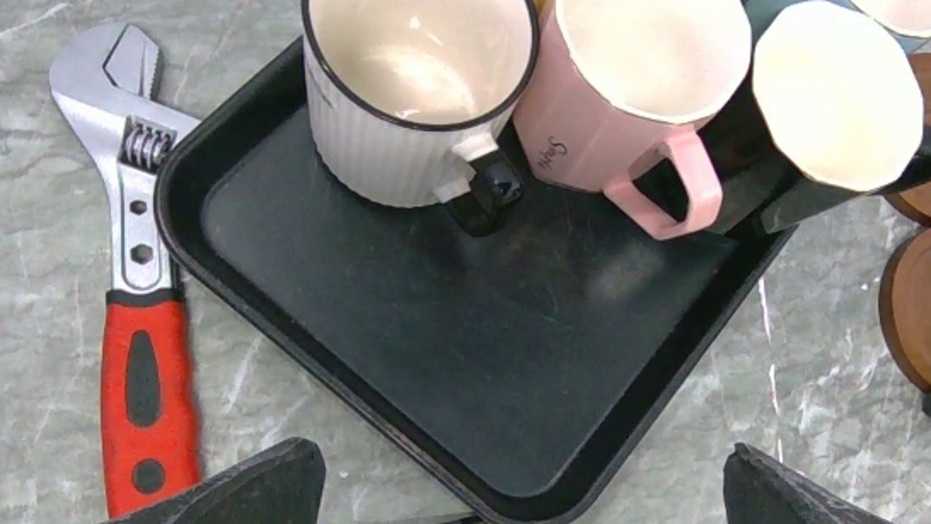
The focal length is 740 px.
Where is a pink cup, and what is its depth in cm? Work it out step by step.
Pixel: (643, 60)
Edges: (536, 66), (723, 104)
Size in pixels = sqrt((723 - 536)^2 + (104 - 66)^2) = 191 px
True size: about 7.4 cm
Depth = focal length * true size / size in pixels = 740 * 7.4 / 191 = 28.7 cm
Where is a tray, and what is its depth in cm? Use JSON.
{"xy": [507, 345], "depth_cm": 36.4}
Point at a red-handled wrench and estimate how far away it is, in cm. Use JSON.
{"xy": [132, 128], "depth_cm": 31.8}
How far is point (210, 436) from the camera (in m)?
0.32
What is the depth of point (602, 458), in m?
0.35
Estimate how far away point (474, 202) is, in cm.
30.9
